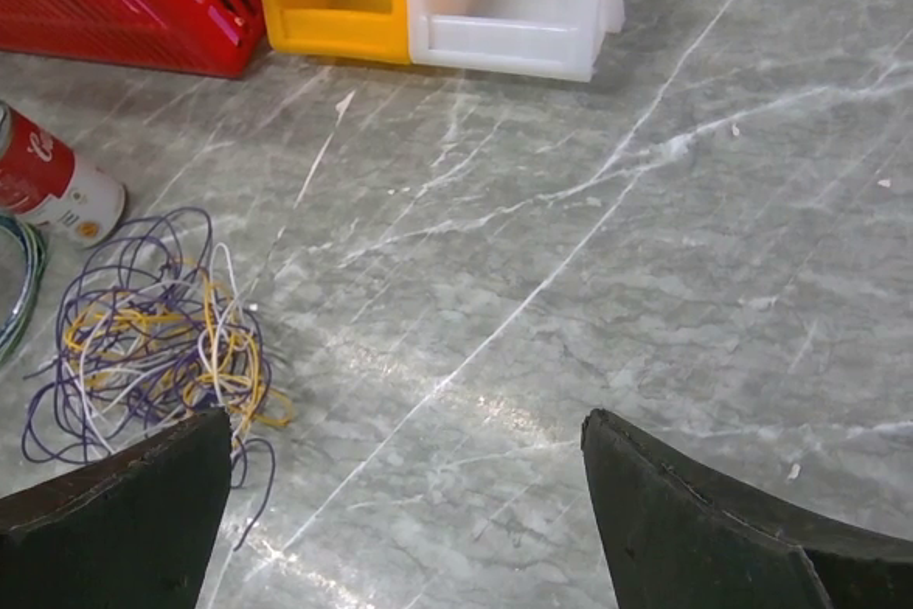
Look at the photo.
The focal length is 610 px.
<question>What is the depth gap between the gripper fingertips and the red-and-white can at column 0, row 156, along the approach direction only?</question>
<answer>0.270 meters along the approach axis.</answer>
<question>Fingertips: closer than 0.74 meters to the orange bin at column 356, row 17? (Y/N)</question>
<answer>Y</answer>
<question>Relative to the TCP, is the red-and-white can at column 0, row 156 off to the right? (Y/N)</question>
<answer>N</answer>
